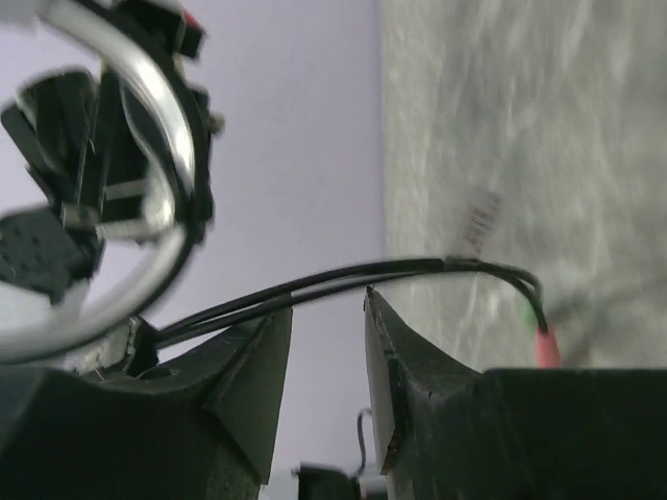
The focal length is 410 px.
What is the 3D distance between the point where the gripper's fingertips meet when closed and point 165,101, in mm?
111

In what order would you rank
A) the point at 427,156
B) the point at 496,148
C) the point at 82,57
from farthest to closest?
the point at 82,57, the point at 427,156, the point at 496,148

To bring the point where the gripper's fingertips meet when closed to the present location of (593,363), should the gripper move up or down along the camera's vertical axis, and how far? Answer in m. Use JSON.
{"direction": "down", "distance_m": 0.023}

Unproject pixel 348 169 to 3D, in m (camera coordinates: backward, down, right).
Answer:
(-0.606, -0.116, 0.011)

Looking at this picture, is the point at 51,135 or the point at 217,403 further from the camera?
the point at 51,135

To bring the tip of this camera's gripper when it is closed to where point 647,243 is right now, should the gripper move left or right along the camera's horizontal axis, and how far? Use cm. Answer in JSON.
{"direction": "right", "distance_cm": 9.4}

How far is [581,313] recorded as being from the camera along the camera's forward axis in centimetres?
15.2

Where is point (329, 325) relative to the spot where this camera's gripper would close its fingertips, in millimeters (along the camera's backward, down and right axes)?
(-544, 113, -14)

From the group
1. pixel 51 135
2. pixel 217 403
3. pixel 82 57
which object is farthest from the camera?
pixel 82 57

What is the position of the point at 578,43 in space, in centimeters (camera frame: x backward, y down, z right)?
(-14.1, -7.1, 8.3)

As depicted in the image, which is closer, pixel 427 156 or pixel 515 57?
pixel 515 57

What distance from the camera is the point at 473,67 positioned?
237 millimetres

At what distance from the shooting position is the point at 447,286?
1.054 ft

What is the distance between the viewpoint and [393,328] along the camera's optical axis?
0.103 m

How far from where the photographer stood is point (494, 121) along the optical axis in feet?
0.703

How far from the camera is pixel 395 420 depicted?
0.068 metres

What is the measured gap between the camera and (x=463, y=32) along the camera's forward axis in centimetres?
24.8

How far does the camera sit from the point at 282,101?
1.882ft

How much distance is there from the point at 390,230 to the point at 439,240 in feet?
0.809

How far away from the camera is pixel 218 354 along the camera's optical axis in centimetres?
8.6

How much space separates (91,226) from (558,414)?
0.261m

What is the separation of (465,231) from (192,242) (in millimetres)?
174

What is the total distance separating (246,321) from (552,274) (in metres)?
0.128

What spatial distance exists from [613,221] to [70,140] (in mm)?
332

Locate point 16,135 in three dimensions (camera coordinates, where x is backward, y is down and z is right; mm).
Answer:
(-294, -81, -236)

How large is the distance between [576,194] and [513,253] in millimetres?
60

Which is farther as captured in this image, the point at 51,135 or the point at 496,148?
the point at 51,135
